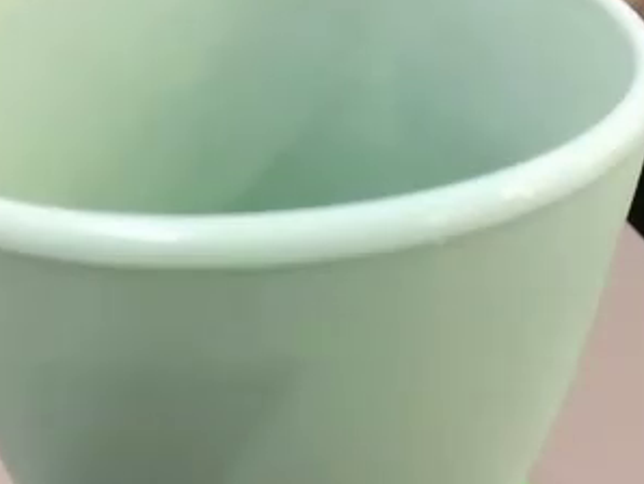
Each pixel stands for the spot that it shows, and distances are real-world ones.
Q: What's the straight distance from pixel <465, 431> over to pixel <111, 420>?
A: 3.3 centimeters
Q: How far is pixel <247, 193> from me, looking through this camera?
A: 12.8 centimeters
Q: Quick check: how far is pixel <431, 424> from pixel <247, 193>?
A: 6.7 centimeters
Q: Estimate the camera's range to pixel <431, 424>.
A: 6.9 centimeters
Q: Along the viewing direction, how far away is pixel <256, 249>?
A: 5.5 centimeters
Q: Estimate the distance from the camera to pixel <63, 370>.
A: 6.3 centimeters
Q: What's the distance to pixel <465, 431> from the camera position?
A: 7.2 centimeters
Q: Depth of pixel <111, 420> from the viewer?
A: 6.6 centimeters
